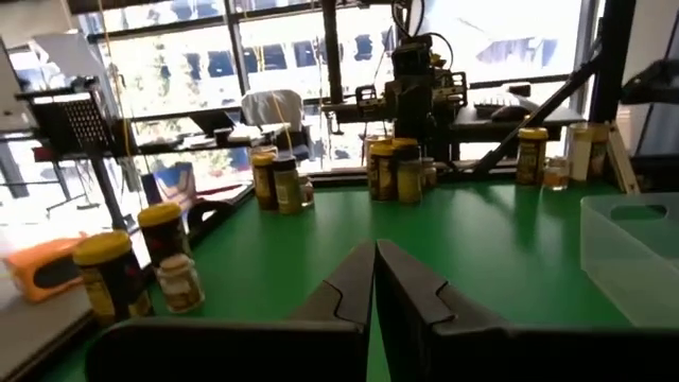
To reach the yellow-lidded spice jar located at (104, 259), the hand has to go left.
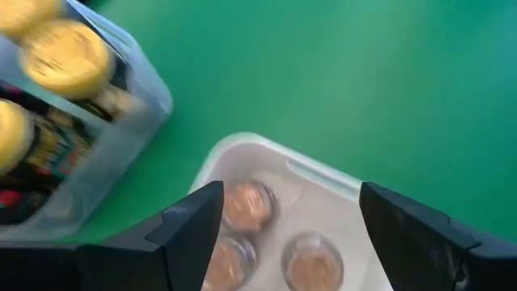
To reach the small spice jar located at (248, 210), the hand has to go left.
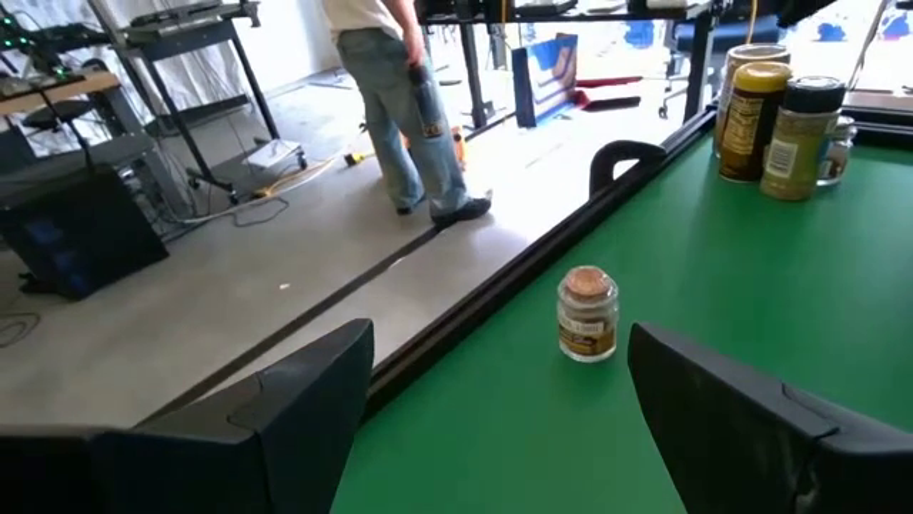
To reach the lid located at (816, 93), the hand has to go right.
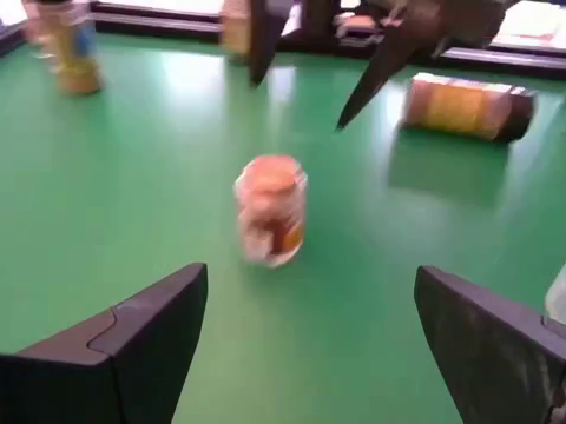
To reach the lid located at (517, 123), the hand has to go right.
